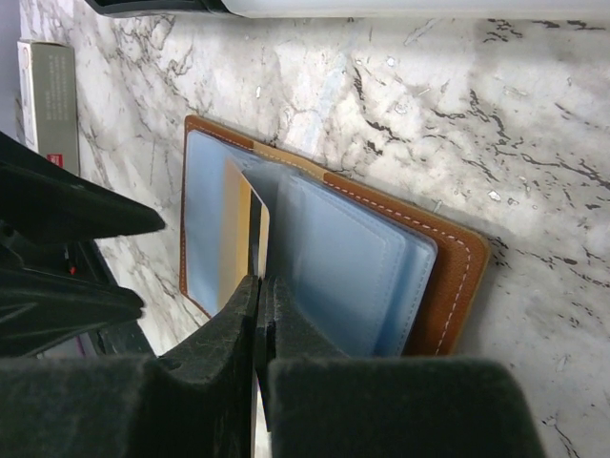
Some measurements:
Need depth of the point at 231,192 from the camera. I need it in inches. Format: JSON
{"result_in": 6.7}

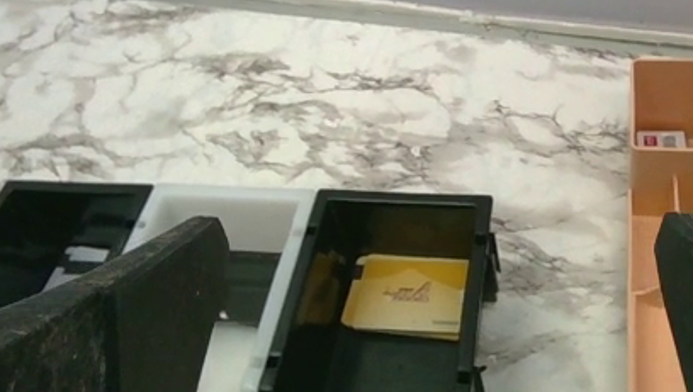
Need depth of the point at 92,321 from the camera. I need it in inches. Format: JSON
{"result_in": 4.1}

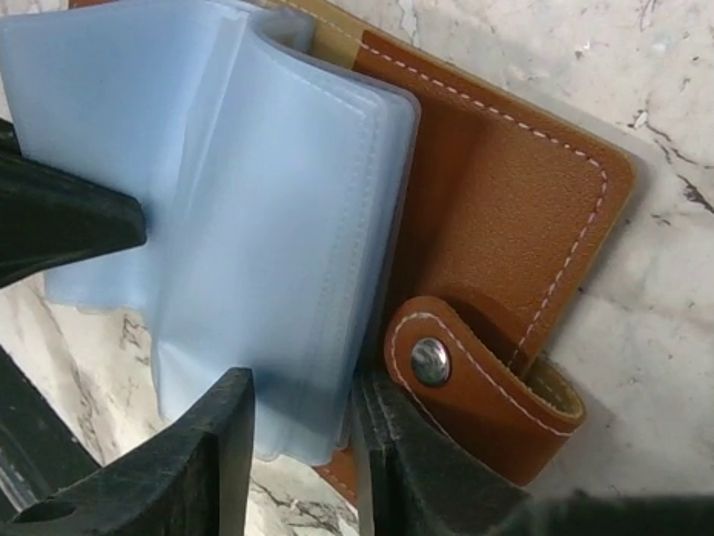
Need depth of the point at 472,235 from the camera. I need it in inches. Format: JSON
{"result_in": 5.0}

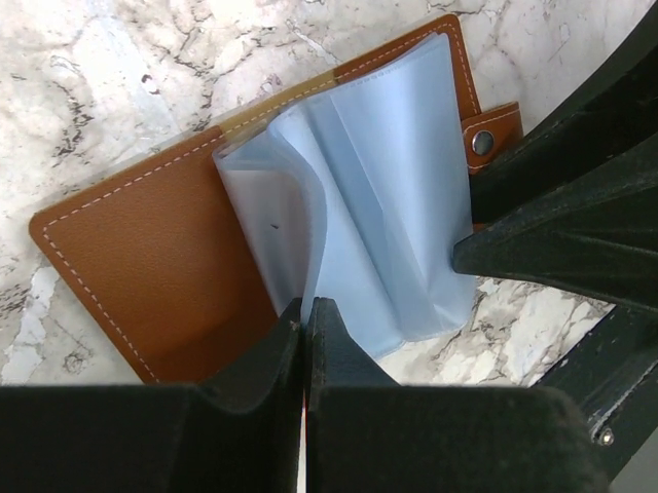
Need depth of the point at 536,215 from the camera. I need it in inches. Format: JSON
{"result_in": 5.4}

